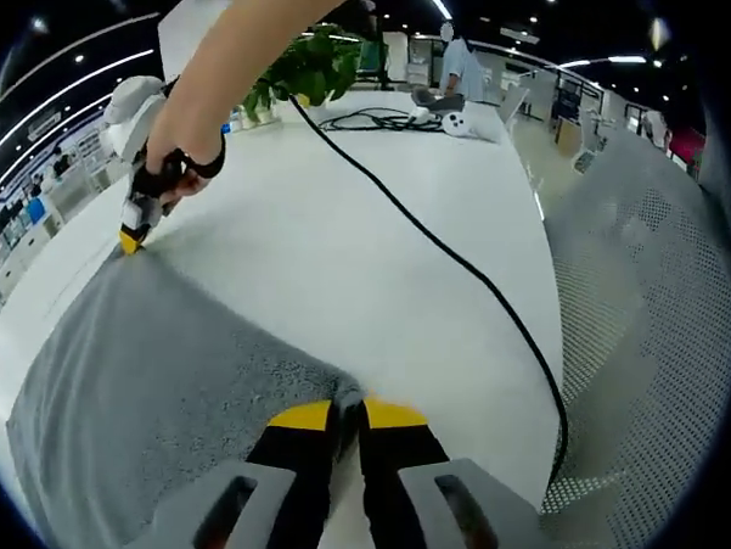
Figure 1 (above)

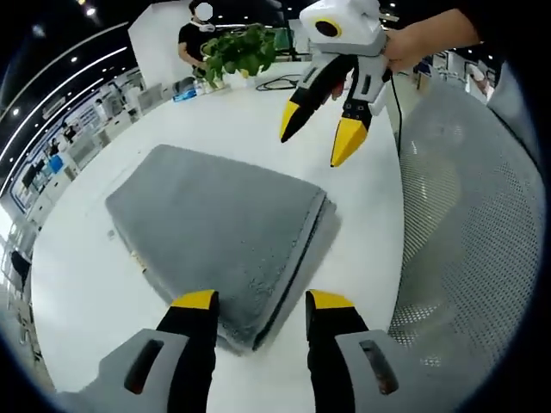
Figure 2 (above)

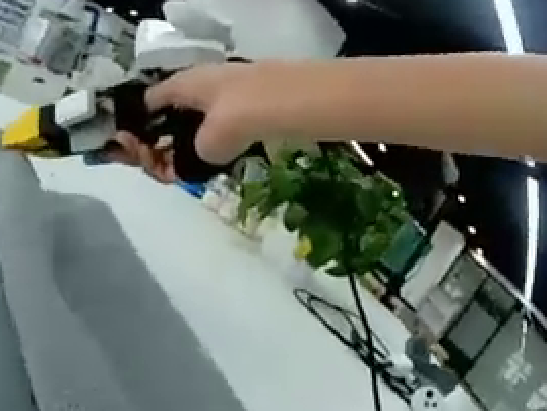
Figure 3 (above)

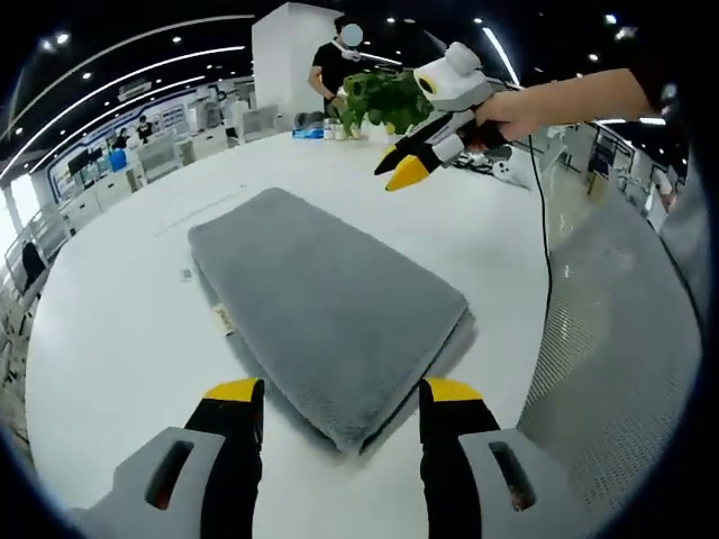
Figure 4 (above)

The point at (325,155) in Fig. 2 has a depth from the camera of 0.261 m.
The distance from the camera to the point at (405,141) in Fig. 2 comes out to 0.255 m.
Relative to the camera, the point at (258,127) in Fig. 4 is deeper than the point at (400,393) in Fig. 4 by 2.111 m.
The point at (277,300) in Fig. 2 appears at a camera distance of 0.128 m.
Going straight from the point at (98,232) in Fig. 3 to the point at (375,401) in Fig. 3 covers 0.437 m.
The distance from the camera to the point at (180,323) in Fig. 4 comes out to 0.206 m.
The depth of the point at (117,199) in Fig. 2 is 0.240 m.
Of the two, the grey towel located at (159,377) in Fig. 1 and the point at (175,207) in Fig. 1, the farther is the point at (175,207) in Fig. 1.
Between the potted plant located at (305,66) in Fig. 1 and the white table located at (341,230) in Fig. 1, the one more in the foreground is the white table.
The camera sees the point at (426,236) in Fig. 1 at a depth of 0.223 m.
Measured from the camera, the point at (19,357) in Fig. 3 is 0.183 m away.
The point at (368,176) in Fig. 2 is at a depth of 0.221 m.
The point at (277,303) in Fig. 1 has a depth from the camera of 0.171 m.
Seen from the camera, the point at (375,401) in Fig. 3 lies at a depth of 0.558 m.
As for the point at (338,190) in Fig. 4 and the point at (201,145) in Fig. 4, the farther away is the point at (201,145) in Fig. 4.
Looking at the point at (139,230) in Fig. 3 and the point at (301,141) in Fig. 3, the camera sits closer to the point at (301,141) in Fig. 3.
